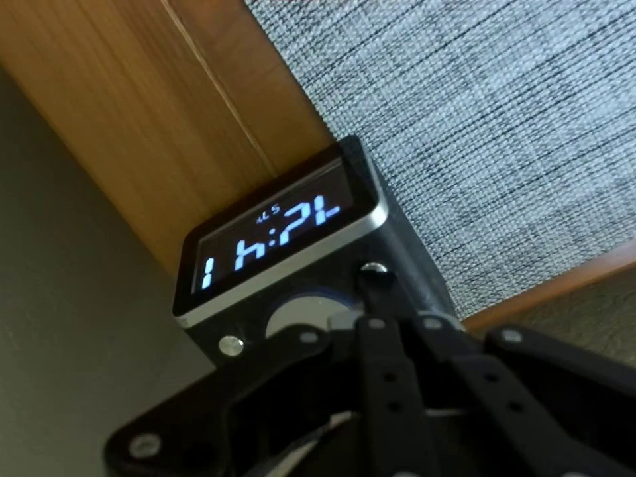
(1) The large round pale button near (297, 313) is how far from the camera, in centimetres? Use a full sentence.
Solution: The range from the camera to the large round pale button near (297, 313) is 19.0 centimetres.
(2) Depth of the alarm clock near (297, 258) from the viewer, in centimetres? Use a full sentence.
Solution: In this image, the depth of the alarm clock near (297, 258) is roughly 18.6 centimetres.
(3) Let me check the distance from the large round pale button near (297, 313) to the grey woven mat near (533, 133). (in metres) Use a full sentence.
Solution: Measured point to point, the large round pale button near (297, 313) and the grey woven mat near (533, 133) are 0.132 metres apart.
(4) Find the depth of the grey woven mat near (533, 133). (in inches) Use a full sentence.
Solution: The grey woven mat near (533, 133) appears at a camera distance of 8.7 inches.
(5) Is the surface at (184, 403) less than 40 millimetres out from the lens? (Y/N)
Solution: N.
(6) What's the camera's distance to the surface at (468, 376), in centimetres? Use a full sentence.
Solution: Looking through the camera, the surface at (468, 376) is about 9.9 centimetres away.
